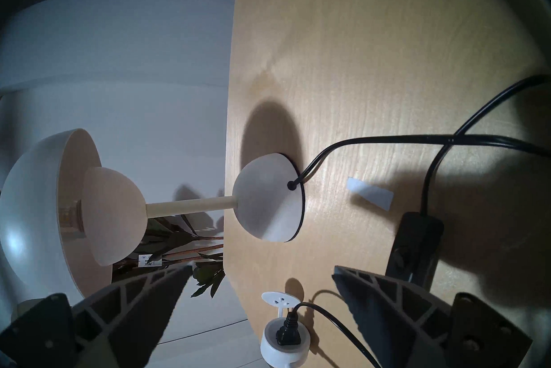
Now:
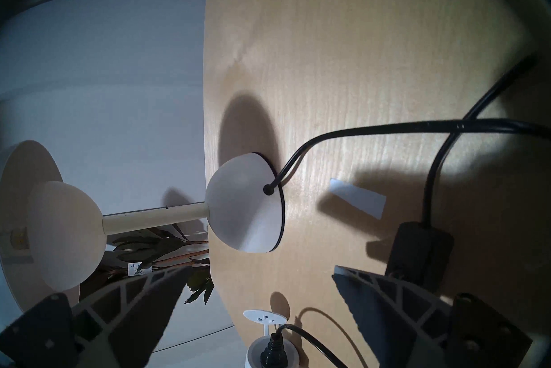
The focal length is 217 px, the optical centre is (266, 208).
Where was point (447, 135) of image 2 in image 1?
[442, 146]
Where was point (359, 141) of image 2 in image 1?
[373, 147]
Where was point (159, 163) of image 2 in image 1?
[173, 159]
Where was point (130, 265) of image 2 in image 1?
[140, 257]
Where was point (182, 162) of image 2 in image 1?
[195, 159]
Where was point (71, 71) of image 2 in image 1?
[91, 65]
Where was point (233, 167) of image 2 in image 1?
[259, 165]
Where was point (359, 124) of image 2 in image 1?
[374, 133]
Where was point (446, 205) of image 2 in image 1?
[440, 199]
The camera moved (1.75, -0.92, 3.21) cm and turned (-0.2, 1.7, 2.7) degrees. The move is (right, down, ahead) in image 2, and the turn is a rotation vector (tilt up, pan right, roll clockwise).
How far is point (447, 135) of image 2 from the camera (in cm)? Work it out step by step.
In image 1: (442, 146)
Lens distortion: too large to triangulate
Depth by eye ≈ 8.7 cm
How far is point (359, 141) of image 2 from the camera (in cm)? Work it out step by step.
In image 1: (373, 147)
Lens distortion: small
With the camera's turn undone = (373, 147) rotated by (0.2, -1.7, -2.7) degrees = (362, 142)
Shift in x = 362 − 359 = 3 px, too small to triangulate
Depth by eye ≈ 13.0 cm
